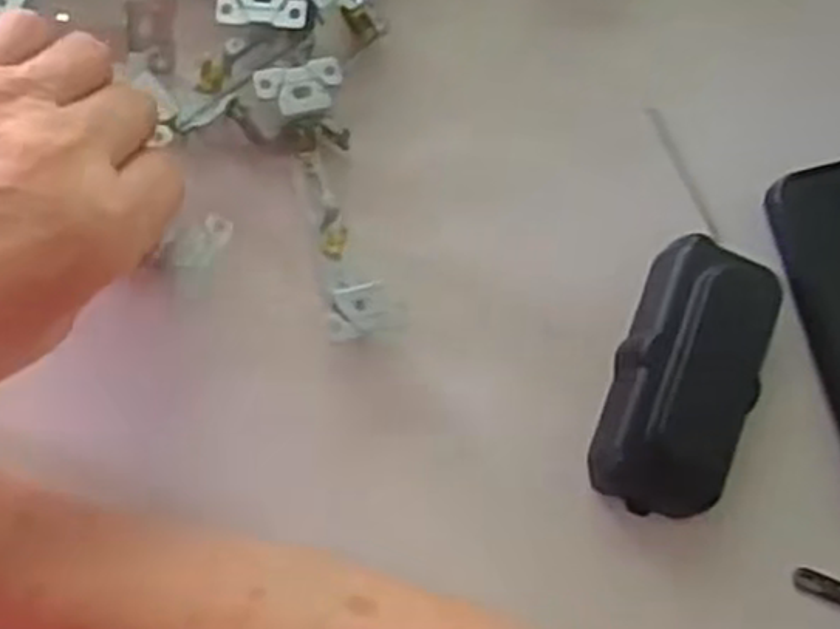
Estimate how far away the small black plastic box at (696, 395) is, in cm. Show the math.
Edges: (732, 251), (633, 515)
True size: about 11.0 cm
Apparent size = sqrt((732 - 633)^2 + (515 - 251)^2) = 282 px
Focal length: about 1050 px
Distance from the camera = focal length * true size / apparent size = 1050 * 11.0 / 282 = 41.0 cm
